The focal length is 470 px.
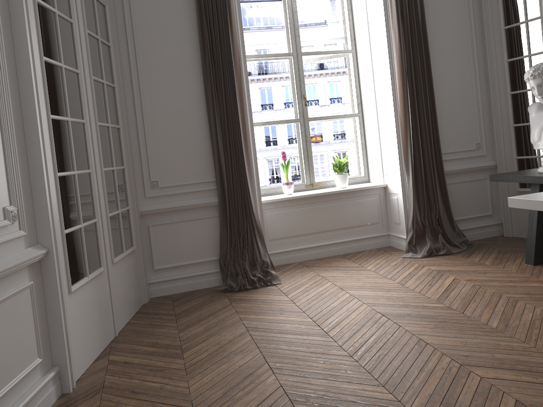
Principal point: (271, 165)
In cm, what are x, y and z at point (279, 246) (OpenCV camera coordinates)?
(8, 83, 483)

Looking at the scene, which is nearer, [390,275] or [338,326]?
[338,326]

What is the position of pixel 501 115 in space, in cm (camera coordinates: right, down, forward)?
(241, -53, 491)

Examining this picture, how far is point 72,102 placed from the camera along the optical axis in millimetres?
2998

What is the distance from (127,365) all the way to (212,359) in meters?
0.52

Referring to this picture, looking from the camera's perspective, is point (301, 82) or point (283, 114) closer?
point (301, 82)

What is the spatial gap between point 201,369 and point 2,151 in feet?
5.10

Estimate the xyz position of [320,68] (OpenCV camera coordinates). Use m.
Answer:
(0.85, -1.70, 8.22)

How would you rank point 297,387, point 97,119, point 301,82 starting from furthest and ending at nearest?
point 301,82 → point 97,119 → point 297,387

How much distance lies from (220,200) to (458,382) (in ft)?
8.31

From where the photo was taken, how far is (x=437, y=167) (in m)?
4.80

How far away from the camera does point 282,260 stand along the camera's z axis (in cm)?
483

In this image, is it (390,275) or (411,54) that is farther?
(411,54)

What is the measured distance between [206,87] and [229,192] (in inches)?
38.2

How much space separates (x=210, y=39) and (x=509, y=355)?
10.9 ft

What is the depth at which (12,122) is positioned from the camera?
2343 mm

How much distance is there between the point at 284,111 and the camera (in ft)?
26.8

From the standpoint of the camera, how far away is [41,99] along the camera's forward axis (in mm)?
2553

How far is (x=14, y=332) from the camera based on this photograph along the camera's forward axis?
2.18 m

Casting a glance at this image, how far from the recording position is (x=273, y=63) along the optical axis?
8.12m

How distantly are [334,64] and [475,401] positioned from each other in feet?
22.4

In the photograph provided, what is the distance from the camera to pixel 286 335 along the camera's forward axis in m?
2.98

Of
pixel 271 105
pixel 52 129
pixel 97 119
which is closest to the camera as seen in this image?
pixel 52 129
